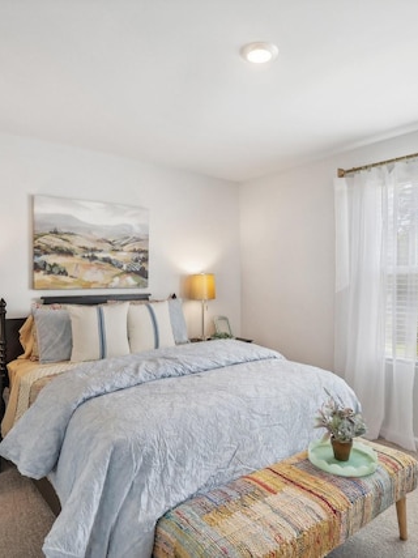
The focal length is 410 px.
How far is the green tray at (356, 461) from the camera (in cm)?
195.9
